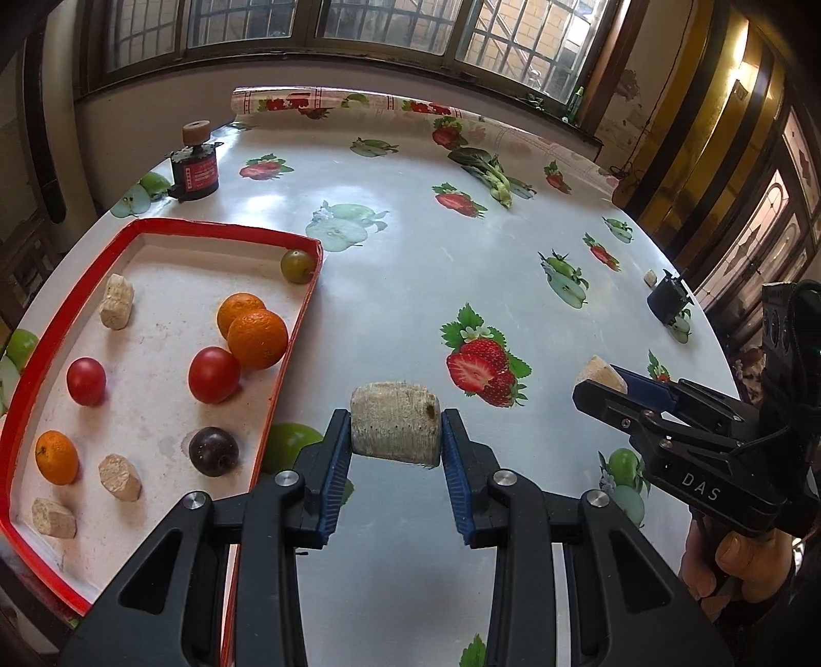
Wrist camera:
To make the dark plum at pixel (x=214, y=451) as far from the camera as the red-labelled dark jar at pixel (x=194, y=171), which way would the dark plum at pixel (x=214, y=451) need to move, away from the camera or toward the camera? -> away from the camera
If the camera pans steadily, which direction, right or left, keeps the dark plum at pixel (x=214, y=451) in view the longest? -> left
If the arm slides the leafy green vegetable at pixel (x=490, y=171) to the right in the image, does that move it toward or away from the green grape-like fruit at pixel (x=298, y=265)? -> away from
If the leafy green vegetable at pixel (x=490, y=171) and the green grape-like fruit at pixel (x=298, y=265) swapped places, which one would move rightward in the picture, the green grape-like fruit at pixel (x=298, y=265) or the leafy green vegetable at pixel (x=490, y=171)? -> the green grape-like fruit
If the rule is 'grab the leafy green vegetable at pixel (x=490, y=171) unless it is closer to the camera than the beige corn-cob chunk at pixel (x=395, y=423)', should the leafy green vegetable at pixel (x=490, y=171) be grabbed? -> yes
To tow the red-labelled dark jar at pixel (x=194, y=171) toward the nearer side edge of the picture, do you pull it left? -> yes
